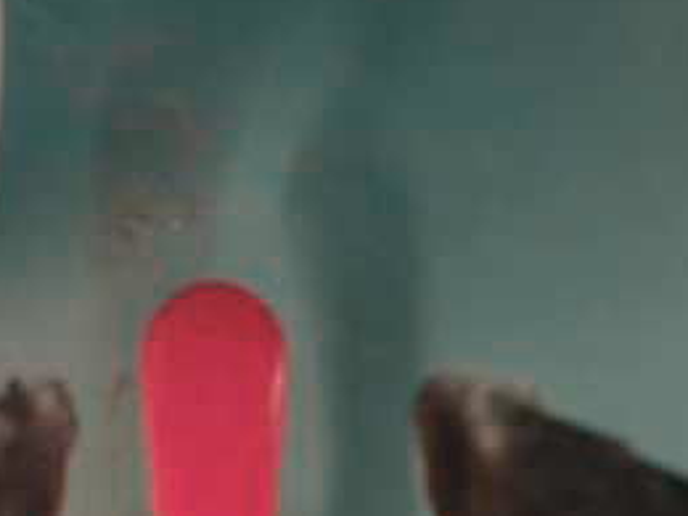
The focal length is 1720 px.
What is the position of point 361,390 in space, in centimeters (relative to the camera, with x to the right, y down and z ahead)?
(0.2, 1.7, 22.2)

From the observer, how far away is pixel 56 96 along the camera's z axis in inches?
8.73

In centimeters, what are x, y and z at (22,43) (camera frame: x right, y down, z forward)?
(-4.1, -2.7, 22.1)

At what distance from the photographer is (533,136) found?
0.707 feet

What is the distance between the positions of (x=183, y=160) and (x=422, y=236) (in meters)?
0.032

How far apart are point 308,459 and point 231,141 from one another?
0.042 meters

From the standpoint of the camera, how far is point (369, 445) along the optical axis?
0.222m

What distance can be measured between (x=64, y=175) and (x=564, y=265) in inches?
2.56

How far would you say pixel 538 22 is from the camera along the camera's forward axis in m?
0.214

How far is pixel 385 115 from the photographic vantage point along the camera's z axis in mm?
217

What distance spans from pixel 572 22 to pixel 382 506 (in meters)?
0.066

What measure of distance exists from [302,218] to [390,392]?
0.082ft

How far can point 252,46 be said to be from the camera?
21.8cm

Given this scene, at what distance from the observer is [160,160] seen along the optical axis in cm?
22.1

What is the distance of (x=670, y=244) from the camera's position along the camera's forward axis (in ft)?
0.706

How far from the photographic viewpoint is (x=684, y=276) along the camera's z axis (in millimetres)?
215

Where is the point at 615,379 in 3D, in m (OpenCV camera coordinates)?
(0.034, 0.015, 0.218)
